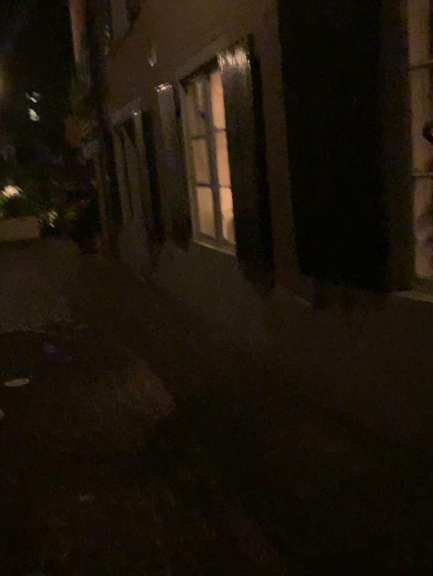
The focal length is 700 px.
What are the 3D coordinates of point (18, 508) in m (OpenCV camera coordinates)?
(-0.94, 1.05, 3.32)

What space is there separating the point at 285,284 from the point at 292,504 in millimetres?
1581

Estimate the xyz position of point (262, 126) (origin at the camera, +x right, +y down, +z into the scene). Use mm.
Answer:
(285, -998, 4361)

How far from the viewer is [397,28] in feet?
10.3

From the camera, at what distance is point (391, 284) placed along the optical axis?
11.0ft

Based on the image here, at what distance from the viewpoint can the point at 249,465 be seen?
3515 millimetres

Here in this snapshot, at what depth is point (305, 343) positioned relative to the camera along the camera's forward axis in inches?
167

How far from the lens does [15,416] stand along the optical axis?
15.3ft

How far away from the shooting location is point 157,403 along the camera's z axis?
15.1 feet

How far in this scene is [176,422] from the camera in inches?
166

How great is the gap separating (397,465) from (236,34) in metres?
2.85

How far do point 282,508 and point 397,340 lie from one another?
96 cm

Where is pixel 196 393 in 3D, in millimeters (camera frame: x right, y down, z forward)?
(-133, 710, 4736)

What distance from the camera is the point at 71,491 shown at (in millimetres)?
3441

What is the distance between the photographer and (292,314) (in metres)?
4.37
